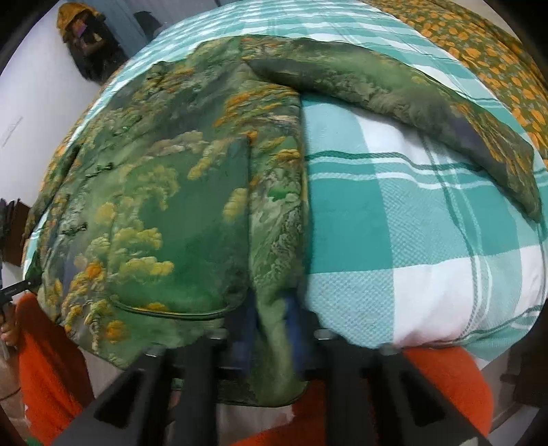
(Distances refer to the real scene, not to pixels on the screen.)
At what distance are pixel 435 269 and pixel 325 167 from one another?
12.2 cm

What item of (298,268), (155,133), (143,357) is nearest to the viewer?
(143,357)

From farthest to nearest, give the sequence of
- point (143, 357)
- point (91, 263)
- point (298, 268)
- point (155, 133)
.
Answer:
point (155, 133)
point (91, 263)
point (298, 268)
point (143, 357)

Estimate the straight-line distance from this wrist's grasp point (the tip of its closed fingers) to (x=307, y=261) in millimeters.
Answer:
32

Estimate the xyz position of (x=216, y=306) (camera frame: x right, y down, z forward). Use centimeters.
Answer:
(-3.2, 4.2, 12.4)

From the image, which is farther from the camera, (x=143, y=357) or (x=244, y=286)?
(x=244, y=286)

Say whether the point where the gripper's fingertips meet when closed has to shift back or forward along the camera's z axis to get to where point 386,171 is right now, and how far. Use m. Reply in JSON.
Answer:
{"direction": "forward", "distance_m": 0.029}

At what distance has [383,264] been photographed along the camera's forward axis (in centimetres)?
12.8

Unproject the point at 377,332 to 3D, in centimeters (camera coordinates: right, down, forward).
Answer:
(6.9, 6.0, 11.1)

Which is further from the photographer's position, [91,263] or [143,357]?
[91,263]

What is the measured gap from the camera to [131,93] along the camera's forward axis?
1.112 feet

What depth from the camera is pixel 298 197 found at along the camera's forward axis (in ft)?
0.443

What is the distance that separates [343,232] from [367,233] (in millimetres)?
19

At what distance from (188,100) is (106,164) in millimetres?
157

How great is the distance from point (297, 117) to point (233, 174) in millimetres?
86

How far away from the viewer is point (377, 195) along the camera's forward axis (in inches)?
5.95

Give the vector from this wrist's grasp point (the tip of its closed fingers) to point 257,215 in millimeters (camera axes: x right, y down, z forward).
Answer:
(-8, -51, 8)

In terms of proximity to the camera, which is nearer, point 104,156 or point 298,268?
point 298,268

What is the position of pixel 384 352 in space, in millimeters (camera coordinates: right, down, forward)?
(46, 45, 66)

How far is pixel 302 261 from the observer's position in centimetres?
12.6

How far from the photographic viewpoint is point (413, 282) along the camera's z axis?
0.120 m

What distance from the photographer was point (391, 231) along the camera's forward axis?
0.139m

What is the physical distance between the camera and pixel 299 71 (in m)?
0.188

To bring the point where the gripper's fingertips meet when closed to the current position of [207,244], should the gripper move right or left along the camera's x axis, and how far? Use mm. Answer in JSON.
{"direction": "left", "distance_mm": 42}

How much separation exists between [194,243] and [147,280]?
0.050 m

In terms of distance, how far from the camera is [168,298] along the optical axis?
0.131 metres

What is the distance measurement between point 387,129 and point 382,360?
0.721ft
